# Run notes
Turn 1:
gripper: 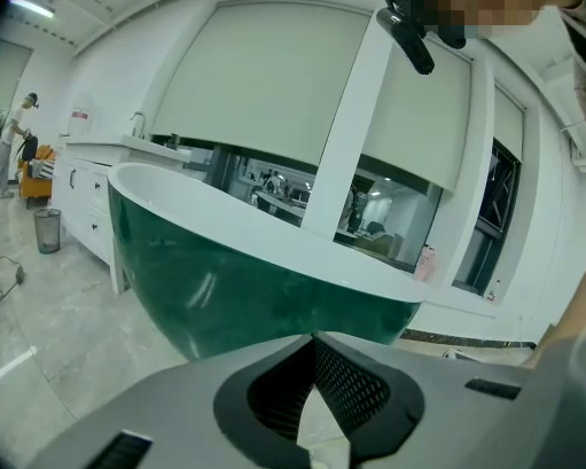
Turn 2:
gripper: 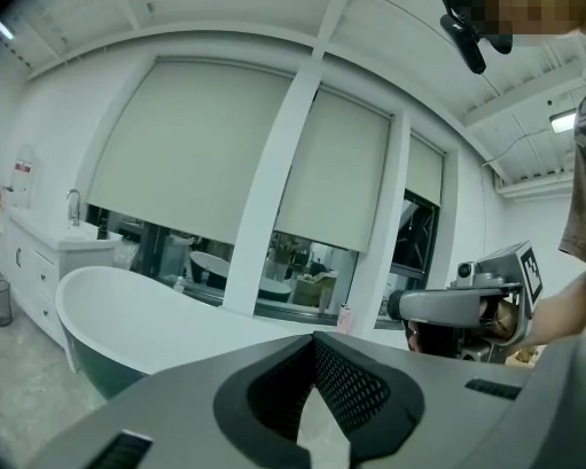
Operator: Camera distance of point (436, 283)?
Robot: 1338mm.
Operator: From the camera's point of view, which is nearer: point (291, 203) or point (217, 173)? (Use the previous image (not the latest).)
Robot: Point (217, 173).
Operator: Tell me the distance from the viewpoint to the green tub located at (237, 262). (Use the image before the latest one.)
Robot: 339mm.
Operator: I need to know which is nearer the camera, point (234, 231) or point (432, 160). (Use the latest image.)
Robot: Point (234, 231).
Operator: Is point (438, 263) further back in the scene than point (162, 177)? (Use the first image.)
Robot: Yep.
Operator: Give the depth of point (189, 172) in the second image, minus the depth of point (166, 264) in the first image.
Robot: 812mm.
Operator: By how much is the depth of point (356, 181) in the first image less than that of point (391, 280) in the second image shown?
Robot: 306mm.
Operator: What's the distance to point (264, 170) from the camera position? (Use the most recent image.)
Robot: 1097mm.
